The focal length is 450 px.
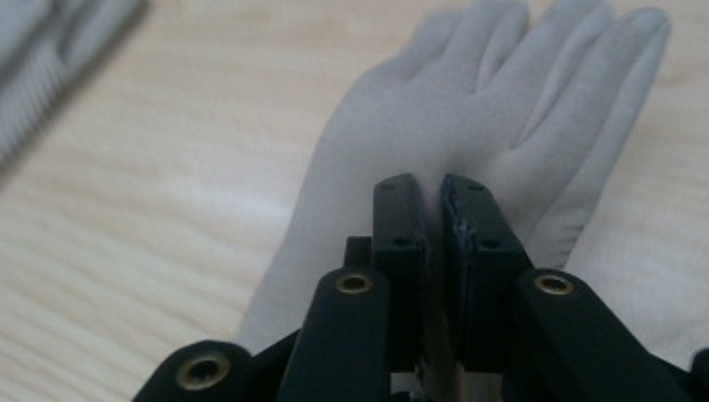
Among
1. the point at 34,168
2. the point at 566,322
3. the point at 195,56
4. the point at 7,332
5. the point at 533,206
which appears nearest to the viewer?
the point at 566,322

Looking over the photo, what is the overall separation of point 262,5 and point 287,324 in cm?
16.6

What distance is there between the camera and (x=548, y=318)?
0.06 meters

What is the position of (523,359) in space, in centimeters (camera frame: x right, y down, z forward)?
(2.6, 2.5, 6.9)

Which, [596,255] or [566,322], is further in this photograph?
[596,255]

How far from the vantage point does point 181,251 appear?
0.16 metres

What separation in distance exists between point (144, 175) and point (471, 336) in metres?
0.15

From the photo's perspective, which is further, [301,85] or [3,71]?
[3,71]

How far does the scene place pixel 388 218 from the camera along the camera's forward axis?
0.09 m

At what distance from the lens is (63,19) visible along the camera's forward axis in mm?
229

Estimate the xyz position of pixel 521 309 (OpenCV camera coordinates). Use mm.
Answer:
(26, 17, 68)

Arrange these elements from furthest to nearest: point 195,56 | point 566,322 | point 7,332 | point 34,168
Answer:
point 195,56 → point 34,168 → point 7,332 → point 566,322

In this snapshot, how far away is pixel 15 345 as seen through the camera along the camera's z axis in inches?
5.94

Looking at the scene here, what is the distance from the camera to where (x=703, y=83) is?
166 millimetres

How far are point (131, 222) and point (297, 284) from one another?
74mm

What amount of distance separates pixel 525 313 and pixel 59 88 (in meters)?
0.23

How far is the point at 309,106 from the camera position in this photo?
7.29 inches

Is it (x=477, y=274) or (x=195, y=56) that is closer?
(x=477, y=274)

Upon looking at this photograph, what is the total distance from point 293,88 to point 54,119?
0.11 m

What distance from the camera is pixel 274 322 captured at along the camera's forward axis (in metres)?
0.13

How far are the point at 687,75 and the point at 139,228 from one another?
0.711 feet

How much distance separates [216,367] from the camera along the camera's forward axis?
6.0 centimetres

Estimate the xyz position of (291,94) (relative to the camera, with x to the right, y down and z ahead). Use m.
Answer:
(-0.026, -0.045, 0.190)
